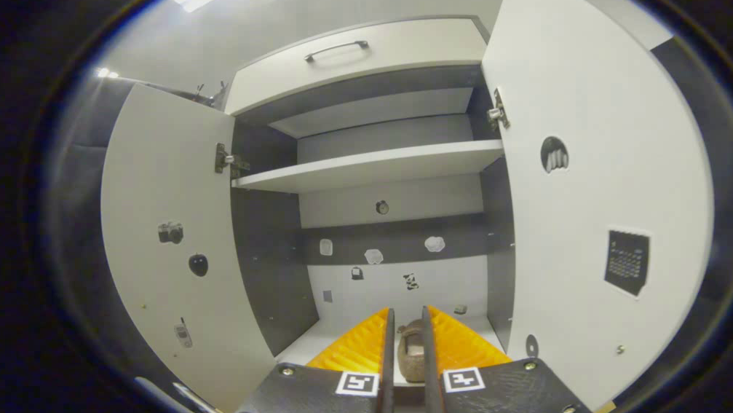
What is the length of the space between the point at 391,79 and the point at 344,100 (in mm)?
110

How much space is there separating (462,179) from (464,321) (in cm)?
43.8

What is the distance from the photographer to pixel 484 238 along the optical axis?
536mm

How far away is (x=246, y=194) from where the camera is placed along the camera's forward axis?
0.454 metres

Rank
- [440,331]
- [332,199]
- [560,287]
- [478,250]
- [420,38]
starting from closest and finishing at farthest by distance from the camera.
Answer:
1. [440,331]
2. [560,287]
3. [420,38]
4. [478,250]
5. [332,199]

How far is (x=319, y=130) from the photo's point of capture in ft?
1.951

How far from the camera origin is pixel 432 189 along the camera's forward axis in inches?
22.50

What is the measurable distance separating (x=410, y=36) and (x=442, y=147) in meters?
0.262

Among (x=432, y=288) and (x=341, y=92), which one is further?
(x=432, y=288)

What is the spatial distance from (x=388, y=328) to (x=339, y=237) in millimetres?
530

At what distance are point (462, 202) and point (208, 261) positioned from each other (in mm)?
571

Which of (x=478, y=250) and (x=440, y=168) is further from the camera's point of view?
(x=478, y=250)

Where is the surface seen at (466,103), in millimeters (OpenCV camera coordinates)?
(223, -275, 463)

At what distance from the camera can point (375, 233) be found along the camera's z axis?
0.608 meters

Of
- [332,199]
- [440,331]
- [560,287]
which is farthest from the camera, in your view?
[332,199]

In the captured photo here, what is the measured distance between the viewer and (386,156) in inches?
13.34

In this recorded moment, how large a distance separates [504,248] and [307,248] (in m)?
0.515

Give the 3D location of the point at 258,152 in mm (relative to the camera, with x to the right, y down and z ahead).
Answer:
(-252, -139, 492)

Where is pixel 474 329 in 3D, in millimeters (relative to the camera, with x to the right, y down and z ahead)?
(264, 361, 479)

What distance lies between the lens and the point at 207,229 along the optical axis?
339mm

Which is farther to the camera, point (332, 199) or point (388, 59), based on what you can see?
point (332, 199)

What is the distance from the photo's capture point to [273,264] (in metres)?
0.512

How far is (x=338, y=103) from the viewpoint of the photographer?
0.433 metres
